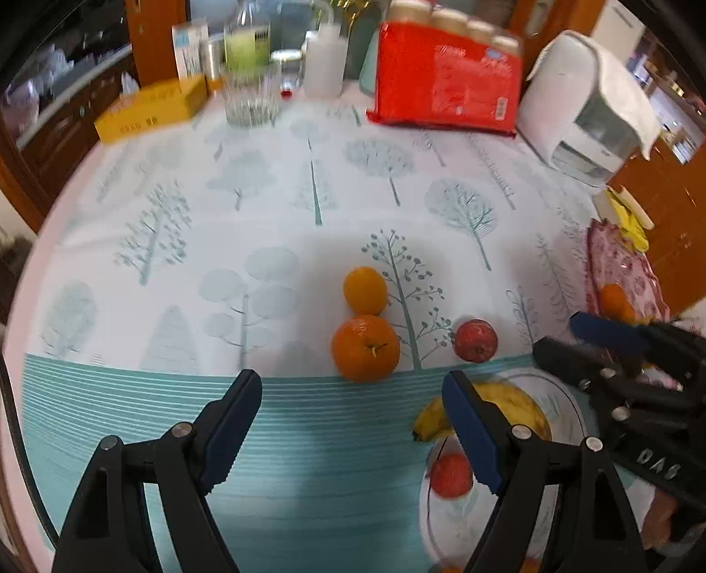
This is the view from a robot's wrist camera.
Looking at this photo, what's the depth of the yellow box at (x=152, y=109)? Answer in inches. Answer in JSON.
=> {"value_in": 10.6}
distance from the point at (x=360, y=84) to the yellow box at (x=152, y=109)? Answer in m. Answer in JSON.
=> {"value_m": 0.351}
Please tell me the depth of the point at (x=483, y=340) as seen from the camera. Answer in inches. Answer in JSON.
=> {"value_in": 7.4}
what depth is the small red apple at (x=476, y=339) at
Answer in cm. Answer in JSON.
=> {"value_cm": 18.8}
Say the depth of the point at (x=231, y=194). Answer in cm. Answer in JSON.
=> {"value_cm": 25.0}
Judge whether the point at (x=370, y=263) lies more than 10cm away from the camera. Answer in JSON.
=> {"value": true}
